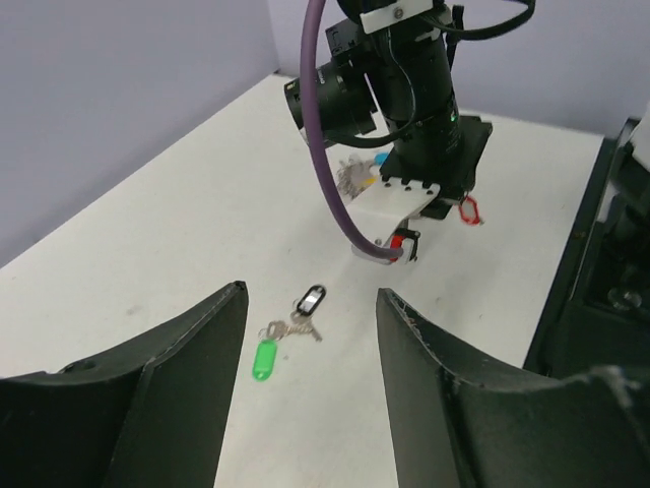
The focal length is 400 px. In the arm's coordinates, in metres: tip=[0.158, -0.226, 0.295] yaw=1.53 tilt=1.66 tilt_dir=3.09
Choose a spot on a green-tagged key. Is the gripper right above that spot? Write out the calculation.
Green-tagged key: at (267, 348)
Where the gripper would land: below the image
Gap right in the image ≈ -0.092 m
Gap up in the image ≈ 0.144 m
Image right, in the arm's axes = (cos(yaw), sin(yaw)) = (cos(1.53), sin(1.53)) = (0.041, 0.999)
Image up, in the arm's axes = (-sin(yaw), cos(yaw)) = (-0.999, 0.041)
Move = gap right × image right + gap up × image up = -0.092 × (0.041, 0.999) + 0.144 × (-0.999, 0.041) = (-0.148, -0.086) m
Target = tip + move = (0.158, -0.226) + (-0.148, -0.086) = (0.010, -0.312) m
Distance to move = √((-0.148)² + (-0.086)²) = 0.171 m
Lined up (within 0.02 m)? 0.171 ≥ 0.02, so no
